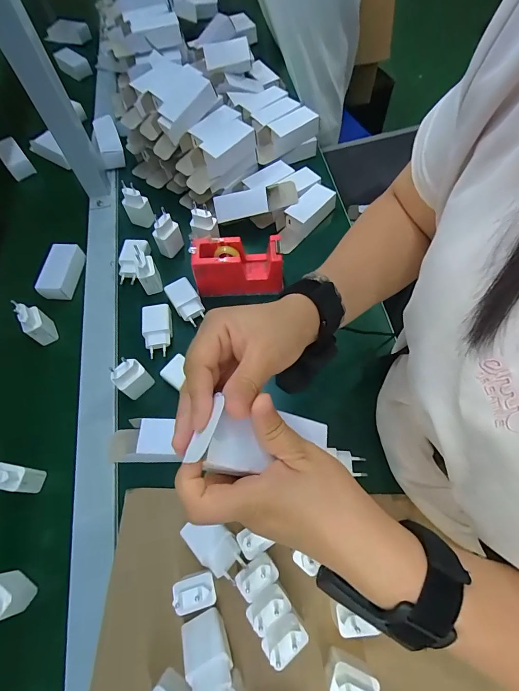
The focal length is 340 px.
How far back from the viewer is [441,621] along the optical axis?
18.2 centimetres

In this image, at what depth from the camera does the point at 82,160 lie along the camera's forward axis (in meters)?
0.64

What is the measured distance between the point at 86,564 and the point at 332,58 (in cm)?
127.3

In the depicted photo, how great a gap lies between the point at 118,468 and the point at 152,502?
0.217ft

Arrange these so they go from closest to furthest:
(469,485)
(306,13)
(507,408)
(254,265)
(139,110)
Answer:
(507,408) → (469,485) → (254,265) → (139,110) → (306,13)

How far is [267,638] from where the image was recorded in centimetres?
31.6

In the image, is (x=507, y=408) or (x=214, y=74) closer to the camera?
(x=507, y=408)

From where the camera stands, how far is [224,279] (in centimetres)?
51.4

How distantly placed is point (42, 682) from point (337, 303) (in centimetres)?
80.3

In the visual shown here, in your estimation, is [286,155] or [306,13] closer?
[286,155]

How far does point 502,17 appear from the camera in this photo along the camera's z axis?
160 mm

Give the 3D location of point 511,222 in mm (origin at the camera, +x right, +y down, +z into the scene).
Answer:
(119, -58, 162)

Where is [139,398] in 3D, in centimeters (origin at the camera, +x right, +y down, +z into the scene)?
(-16.5, 7.2, 47.3)

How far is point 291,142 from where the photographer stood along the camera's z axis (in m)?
0.62

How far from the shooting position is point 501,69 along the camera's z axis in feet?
0.53

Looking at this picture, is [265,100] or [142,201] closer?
[142,201]

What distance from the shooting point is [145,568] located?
0.41 m

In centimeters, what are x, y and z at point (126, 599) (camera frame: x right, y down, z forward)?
(-15.2, 28.9, 39.2)

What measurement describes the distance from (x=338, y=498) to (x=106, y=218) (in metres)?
0.63

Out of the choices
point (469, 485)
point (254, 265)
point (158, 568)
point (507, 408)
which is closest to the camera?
point (507, 408)

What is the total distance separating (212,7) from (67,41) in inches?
16.65

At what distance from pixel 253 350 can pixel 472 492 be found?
0.541 ft

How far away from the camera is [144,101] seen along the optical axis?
581 mm
